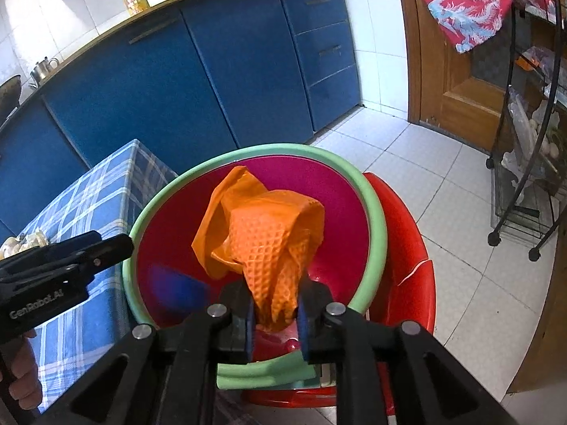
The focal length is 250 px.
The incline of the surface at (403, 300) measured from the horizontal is 72°.
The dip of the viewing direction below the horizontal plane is 49°.
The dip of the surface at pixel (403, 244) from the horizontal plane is 54°.
